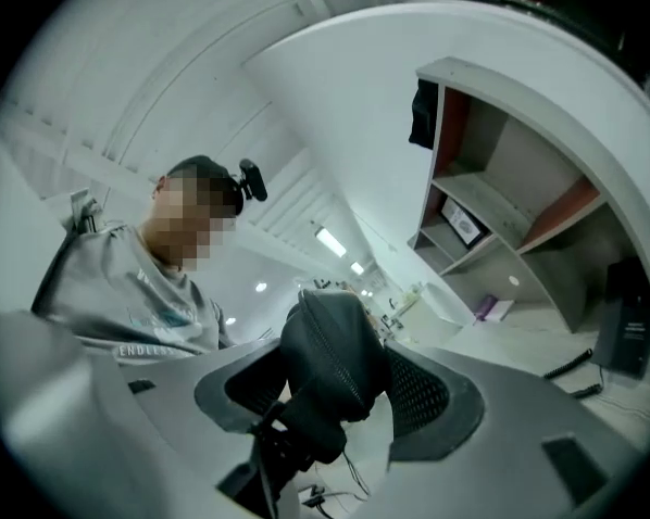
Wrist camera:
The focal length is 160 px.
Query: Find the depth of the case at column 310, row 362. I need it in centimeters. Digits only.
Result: 8.5
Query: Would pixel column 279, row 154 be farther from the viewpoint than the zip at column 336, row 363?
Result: Yep
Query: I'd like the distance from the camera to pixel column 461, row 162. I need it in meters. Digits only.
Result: 0.329
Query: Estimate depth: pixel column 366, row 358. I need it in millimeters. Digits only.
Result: 89
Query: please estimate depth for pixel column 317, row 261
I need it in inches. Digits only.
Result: 141.7
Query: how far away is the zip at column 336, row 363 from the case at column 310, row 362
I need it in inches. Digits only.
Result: 0.6
